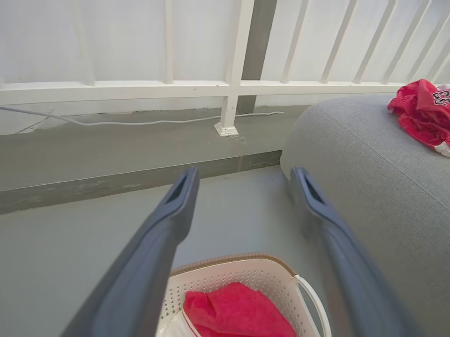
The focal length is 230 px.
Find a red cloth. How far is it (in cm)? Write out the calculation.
Pixel: (231, 311)
Edges: (183, 309), (277, 309)
Span in pixels = 277 − 183 = 94 px
True span ≈ 17.0 cm
Distance = focal length × true span ÷ span in pixels = 230 × 17.0 ÷ 94 = 41.6 cm
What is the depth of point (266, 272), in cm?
43.0
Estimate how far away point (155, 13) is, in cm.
72.6
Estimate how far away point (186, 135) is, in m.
0.796
